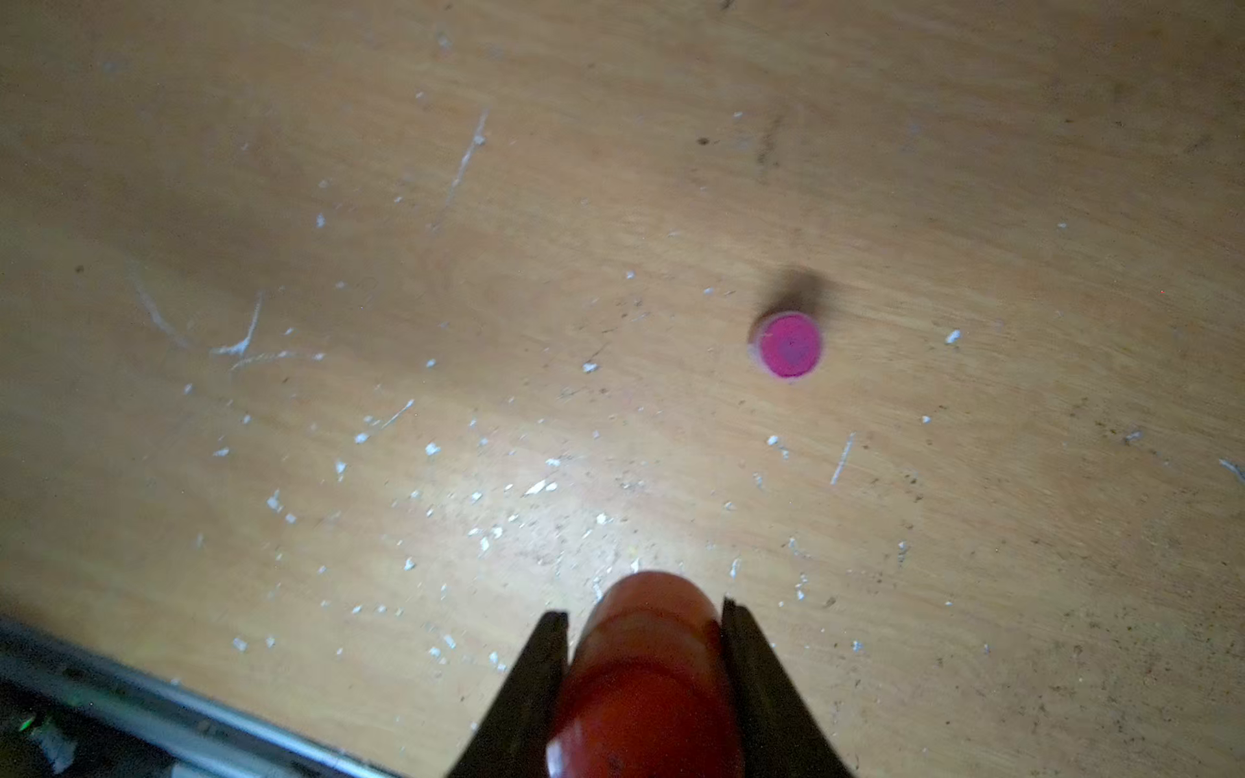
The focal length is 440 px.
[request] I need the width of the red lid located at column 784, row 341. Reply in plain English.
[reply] It measures about 3.2 cm.
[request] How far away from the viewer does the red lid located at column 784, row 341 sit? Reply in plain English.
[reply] Its depth is about 21.7 cm.
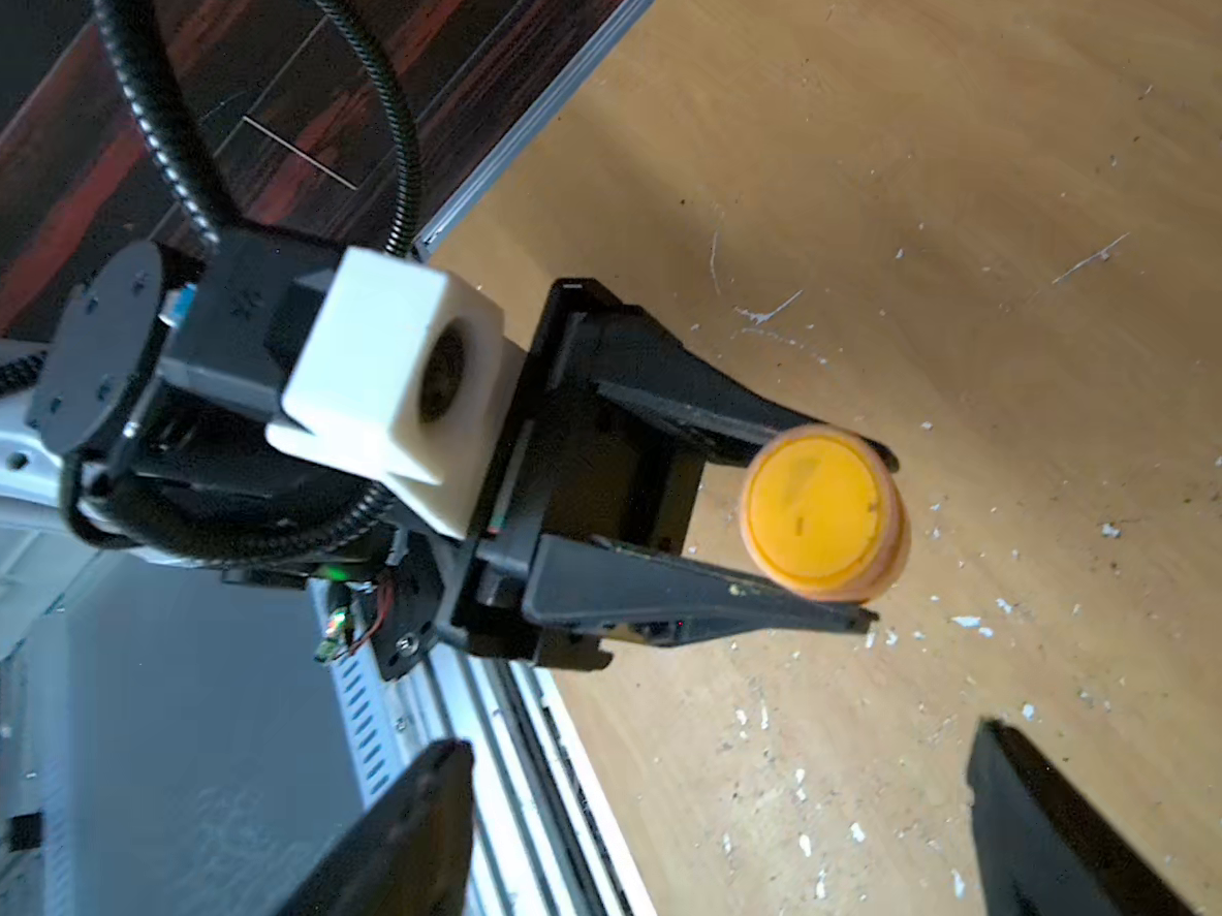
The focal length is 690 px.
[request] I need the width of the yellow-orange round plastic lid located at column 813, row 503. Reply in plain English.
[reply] It measures about 3.0 cm.
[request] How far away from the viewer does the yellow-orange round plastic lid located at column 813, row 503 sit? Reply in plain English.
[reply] Its depth is about 14.6 cm.
